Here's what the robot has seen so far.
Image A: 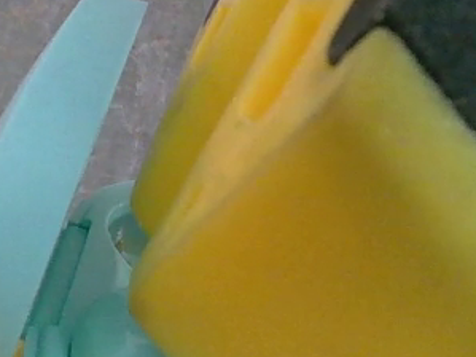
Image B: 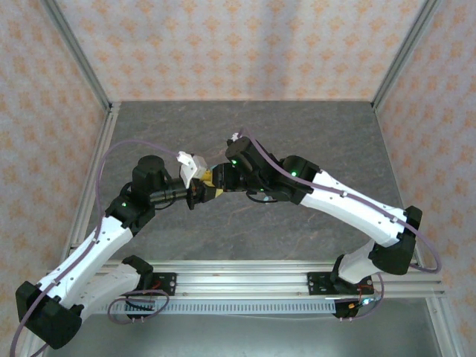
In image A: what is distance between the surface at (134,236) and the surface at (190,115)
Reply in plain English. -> My estimate is 2.8 centimetres.
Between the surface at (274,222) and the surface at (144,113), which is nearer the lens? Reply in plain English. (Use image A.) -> The surface at (274,222), it seems.
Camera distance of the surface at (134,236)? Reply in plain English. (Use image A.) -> Maybe 10.0 centimetres.
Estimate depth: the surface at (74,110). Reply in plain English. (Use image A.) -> The surface at (74,110) sits about 6.1 centimetres away.
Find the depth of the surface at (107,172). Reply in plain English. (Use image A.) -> The camera is 48.0 centimetres from the surface at (107,172).
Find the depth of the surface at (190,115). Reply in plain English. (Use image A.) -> It's about 8.0 centimetres away.
